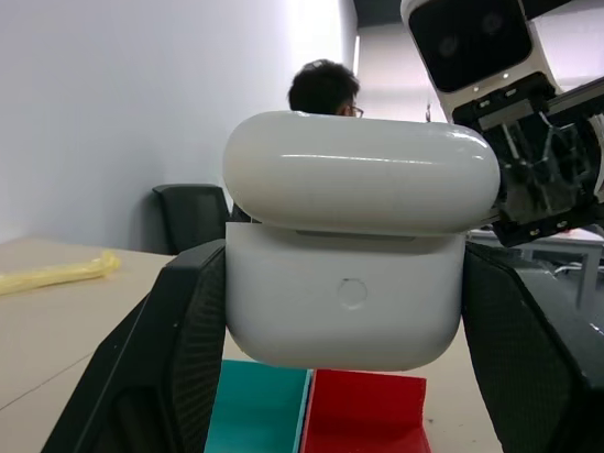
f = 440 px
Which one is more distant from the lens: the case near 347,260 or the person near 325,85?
The person

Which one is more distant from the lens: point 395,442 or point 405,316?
Point 395,442

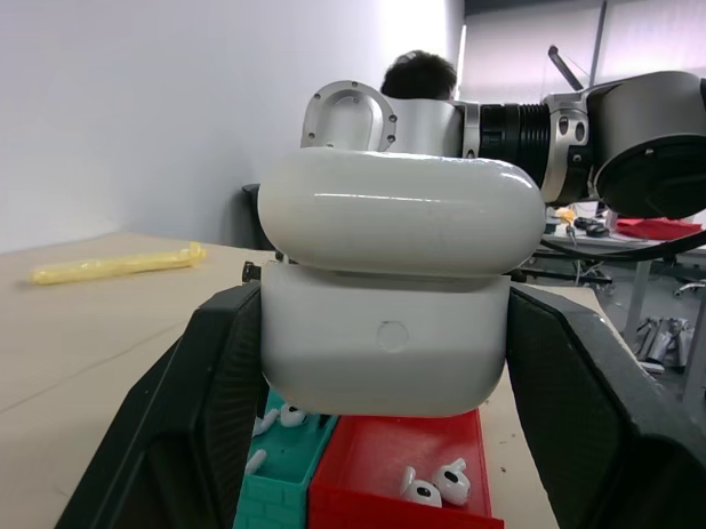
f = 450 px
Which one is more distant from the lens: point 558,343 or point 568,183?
Point 568,183

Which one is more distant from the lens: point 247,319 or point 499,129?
Point 499,129

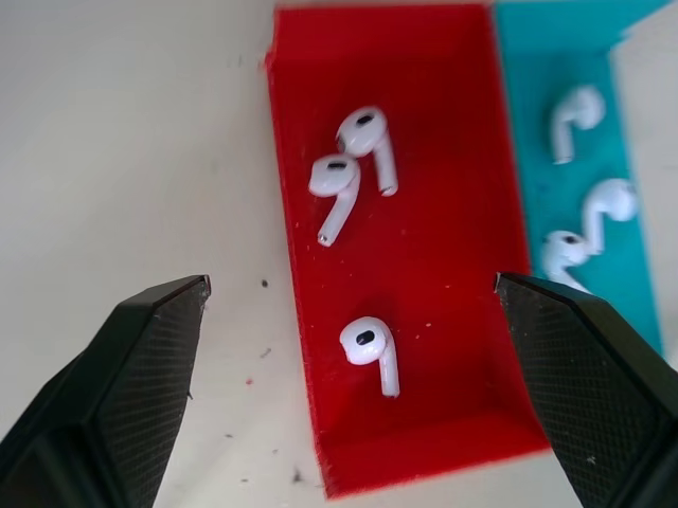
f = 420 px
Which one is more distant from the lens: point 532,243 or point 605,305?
Point 532,243

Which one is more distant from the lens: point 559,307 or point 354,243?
Point 354,243

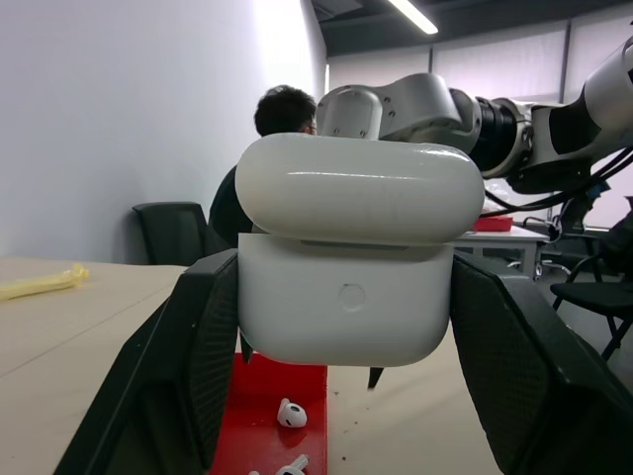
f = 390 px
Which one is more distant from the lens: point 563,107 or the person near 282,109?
The person near 282,109

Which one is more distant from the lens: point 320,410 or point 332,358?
Point 320,410

